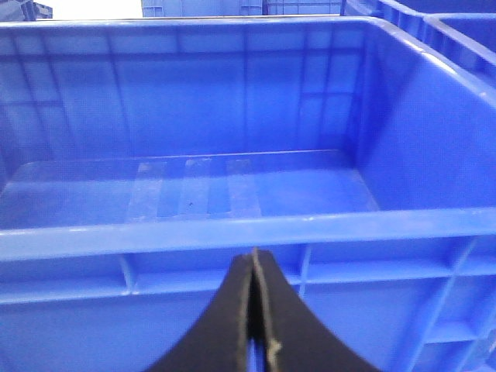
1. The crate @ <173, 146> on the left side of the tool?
Yes
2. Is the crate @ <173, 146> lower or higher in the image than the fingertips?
Higher
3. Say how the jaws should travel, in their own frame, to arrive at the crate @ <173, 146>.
3.5 in left, then 2.1 in down, then 13.4 in forward
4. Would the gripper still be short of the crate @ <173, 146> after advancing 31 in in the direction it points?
No
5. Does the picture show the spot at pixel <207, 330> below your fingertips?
Yes
